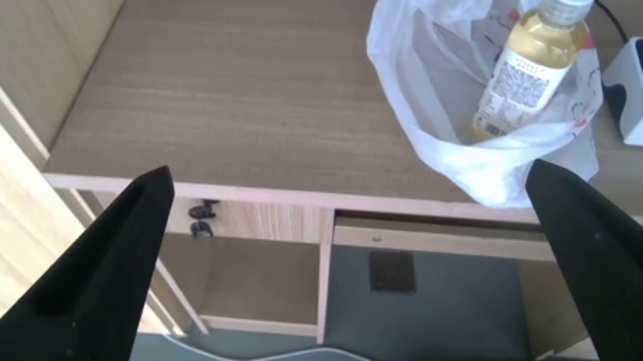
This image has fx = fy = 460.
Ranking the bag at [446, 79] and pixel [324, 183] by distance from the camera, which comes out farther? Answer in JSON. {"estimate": "bag at [446, 79]"}
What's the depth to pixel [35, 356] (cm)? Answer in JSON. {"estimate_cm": 7.1}
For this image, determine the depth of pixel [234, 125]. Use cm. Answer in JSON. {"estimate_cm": 53.0}
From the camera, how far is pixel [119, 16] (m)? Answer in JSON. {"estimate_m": 0.637}
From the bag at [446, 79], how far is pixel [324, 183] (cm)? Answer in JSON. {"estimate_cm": 21.5}
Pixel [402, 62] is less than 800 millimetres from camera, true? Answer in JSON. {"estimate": true}
